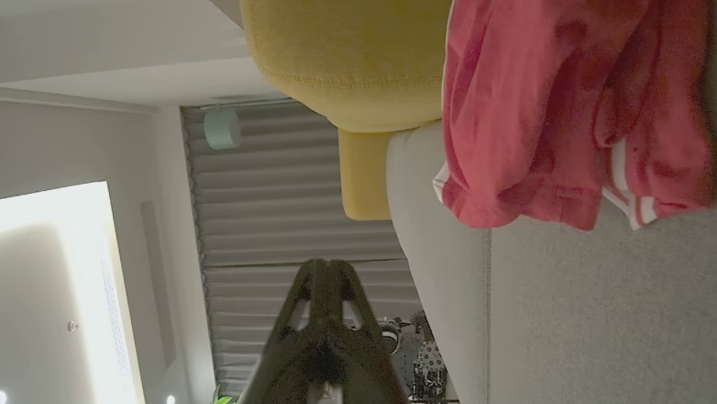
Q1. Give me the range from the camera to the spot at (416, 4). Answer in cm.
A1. Approximately 58.2 cm.

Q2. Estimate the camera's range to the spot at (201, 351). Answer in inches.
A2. It's about 162.9 in away.

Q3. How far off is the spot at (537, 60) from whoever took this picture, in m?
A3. Depth: 0.178 m.

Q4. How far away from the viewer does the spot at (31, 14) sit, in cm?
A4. 192.4 cm from the camera.

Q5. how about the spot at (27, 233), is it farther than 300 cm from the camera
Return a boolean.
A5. false

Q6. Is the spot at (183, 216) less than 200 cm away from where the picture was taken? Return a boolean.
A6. false

